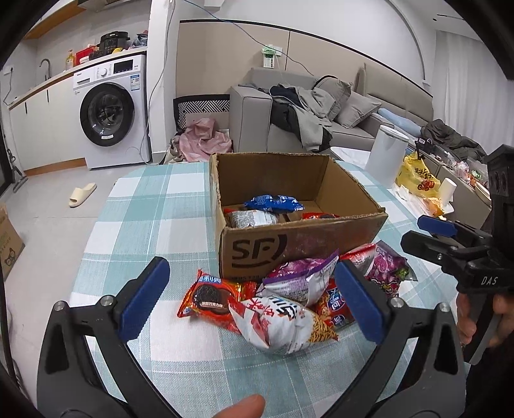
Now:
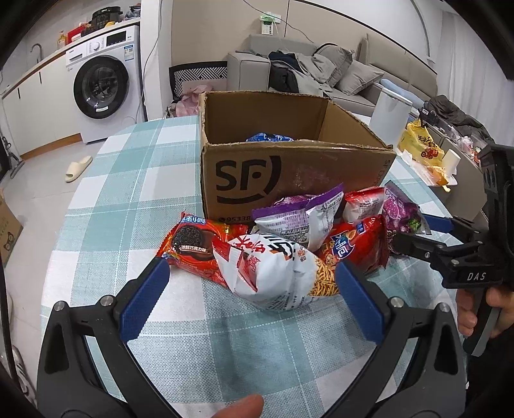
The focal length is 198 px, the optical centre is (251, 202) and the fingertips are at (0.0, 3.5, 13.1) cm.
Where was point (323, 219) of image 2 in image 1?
[320, 282]
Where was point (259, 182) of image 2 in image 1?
[268, 252]
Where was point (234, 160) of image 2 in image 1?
[248, 239]
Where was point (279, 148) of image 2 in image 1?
[285, 229]
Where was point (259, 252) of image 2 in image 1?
[269, 316]
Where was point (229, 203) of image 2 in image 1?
[241, 267]
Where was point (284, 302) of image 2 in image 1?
[288, 348]
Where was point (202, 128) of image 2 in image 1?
[217, 201]
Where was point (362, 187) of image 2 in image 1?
[356, 245]
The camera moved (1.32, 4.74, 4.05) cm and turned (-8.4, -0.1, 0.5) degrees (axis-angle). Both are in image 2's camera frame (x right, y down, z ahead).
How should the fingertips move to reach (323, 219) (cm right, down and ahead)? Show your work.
In image 1: (320, 282)
Lens distortion: too large to triangulate
Estimated depth ~ 19.1 cm
Right of the camera ~ 7.3 cm
Down from the camera ~ 1.8 cm
From the fingertips = (right, down, depth) - fingertips = (7.3, 1.8, 19.1) - (0.0, 3.5, 13.1) = (7.3, -1.7, 6.0) cm
Between the fingers? no
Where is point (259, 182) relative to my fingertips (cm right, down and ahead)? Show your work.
In image 1: (268, 252)
Lens distortion: small
Without the rotation = (268, 252) rotated by (8.4, 0.1, -0.5) degrees = (268, 222)
Shift in y = 222 - 182 = 40 px
Pixels from centre = 222 - 202 = 20 px
Depth = (focal length * move down - pixels from centre * move ahead) / shift = (198 * 4.74 - 20 * 4.05) / 40 = (938.52 - 81) / 40 = 857.52 / 40 = 21.4 cm
Right of the camera = (x - centre x) * depth / focal length = (259 - 251) * 21.4 / 198 = 0.9 cm
Down from the camera = (y - centre y) * depth / focal length = (182 - 202) * 21.4 / 198 = -2.2 cm
From the fingertips = (right, down, depth) - fingertips = (0.9, -2.2, 21.4) - (0.0, 3.5, 13.1) = (0.9, -5.7, 8.3) cm
Between the fingers? no
